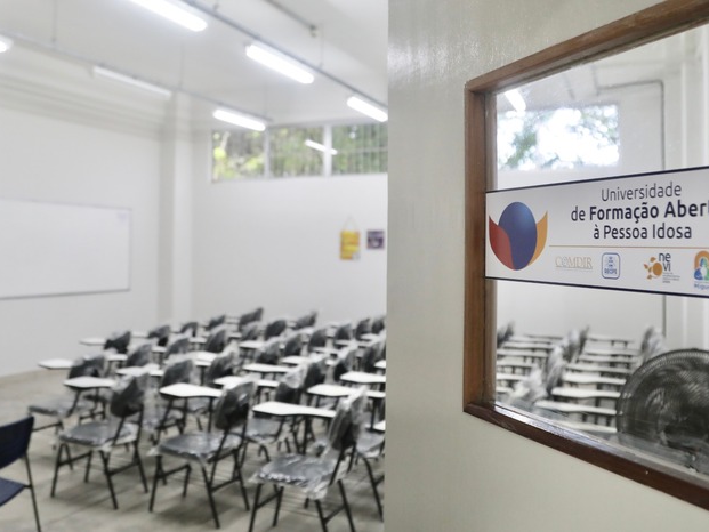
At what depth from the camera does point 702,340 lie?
556 cm

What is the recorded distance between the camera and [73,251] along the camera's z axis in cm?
863

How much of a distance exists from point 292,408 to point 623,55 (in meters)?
2.60

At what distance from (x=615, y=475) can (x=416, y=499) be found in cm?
108

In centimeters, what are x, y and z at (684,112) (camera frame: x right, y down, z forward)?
(229, -106, 403)

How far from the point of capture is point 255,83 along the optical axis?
994cm

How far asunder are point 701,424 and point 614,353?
405cm

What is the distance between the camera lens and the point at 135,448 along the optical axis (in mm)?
4220

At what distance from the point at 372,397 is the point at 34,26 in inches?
266

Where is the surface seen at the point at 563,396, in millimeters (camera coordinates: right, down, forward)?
(1358, 850, 3800)

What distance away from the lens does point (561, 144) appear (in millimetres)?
2171

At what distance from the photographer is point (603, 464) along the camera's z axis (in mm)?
1595

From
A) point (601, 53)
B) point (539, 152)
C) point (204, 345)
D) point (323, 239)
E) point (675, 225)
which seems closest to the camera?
point (675, 225)

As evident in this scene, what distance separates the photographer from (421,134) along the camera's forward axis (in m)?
2.48

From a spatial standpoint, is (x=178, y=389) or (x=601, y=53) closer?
(x=601, y=53)

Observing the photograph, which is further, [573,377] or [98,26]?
[98,26]

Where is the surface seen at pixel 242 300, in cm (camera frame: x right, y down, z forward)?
(-193, 60, 1020)

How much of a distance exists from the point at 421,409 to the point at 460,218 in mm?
818

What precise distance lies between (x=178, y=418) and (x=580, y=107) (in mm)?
3820

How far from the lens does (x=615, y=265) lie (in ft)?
5.29

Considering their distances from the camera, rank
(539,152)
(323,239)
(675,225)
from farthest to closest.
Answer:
(323,239) > (539,152) > (675,225)

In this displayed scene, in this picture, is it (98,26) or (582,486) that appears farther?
(98,26)

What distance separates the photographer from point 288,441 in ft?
15.9
